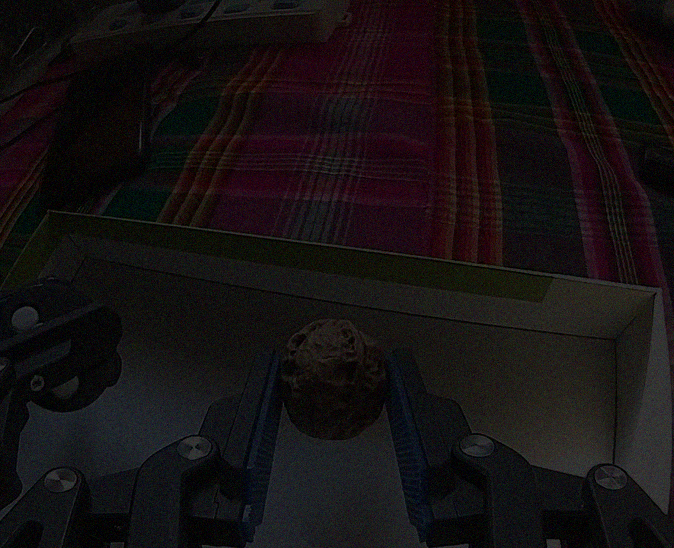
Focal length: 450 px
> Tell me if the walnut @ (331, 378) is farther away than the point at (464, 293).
No
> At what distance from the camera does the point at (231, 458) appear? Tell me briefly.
Estimated at 0.078m.
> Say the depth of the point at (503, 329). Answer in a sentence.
The depth is 0.150m.
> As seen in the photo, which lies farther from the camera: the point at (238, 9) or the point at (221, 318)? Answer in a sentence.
That would be the point at (238, 9).
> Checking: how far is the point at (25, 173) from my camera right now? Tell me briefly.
Around 0.252m.
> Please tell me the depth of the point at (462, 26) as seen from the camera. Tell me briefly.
0.278m.
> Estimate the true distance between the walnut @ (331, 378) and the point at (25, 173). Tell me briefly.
Around 0.277m.
